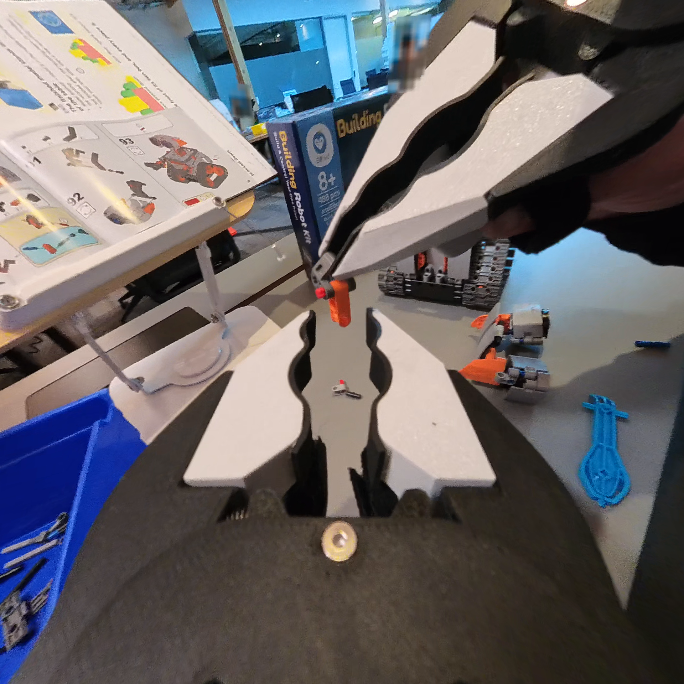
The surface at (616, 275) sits 36 cm from the camera.
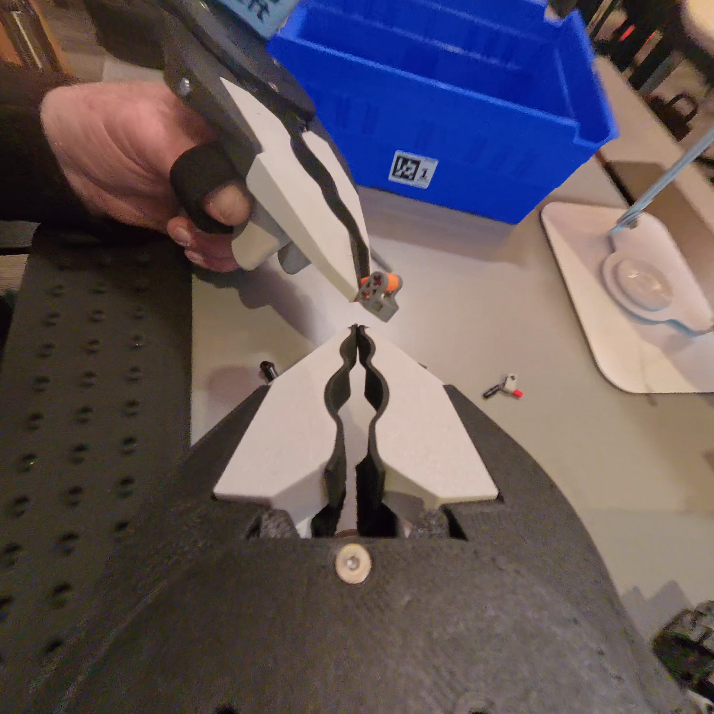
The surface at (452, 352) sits 25 cm from the camera.
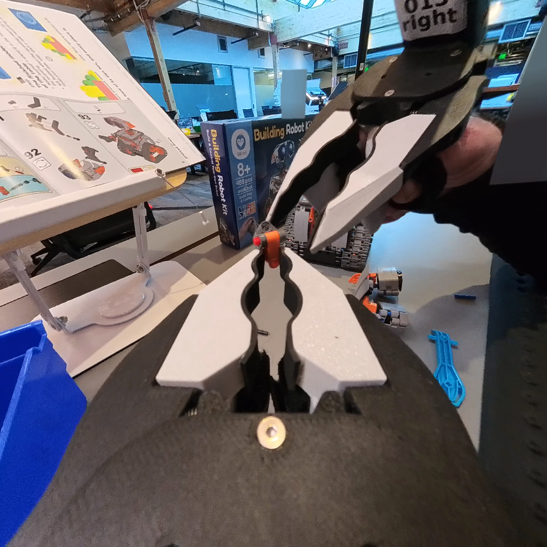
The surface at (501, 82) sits 396 cm from the camera.
